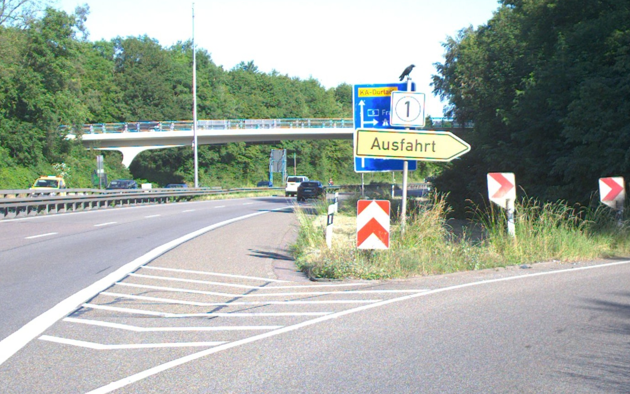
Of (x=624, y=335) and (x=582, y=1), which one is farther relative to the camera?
(x=582, y=1)

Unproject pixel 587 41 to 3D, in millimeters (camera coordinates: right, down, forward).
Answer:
(10933, -6173, 63042)

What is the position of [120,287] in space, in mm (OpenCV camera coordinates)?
(-2697, 1239, 21786)

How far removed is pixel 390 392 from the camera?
12080mm

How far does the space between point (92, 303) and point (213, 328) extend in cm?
312

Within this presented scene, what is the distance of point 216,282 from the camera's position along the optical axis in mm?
23178

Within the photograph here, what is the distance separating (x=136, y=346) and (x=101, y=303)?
15.4 feet

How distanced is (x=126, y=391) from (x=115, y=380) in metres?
0.59

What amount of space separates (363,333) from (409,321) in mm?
1596

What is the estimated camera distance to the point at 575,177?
180 feet

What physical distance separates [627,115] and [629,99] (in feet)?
2.68

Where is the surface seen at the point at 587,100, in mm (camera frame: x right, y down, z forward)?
(8666, -3039, 49946)

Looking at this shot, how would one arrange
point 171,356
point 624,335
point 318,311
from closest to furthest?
1. point 171,356
2. point 624,335
3. point 318,311

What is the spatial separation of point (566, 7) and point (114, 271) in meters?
49.3

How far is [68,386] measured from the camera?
38.0ft

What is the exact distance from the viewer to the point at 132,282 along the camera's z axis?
22.8 metres

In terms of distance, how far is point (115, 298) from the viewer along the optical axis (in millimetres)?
19797

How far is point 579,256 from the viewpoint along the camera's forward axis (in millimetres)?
29256

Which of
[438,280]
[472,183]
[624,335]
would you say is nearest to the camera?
[624,335]

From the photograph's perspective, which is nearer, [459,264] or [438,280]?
[438,280]

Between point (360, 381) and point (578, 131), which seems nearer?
point (360, 381)

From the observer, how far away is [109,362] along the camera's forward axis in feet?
42.8

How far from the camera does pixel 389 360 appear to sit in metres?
14.0
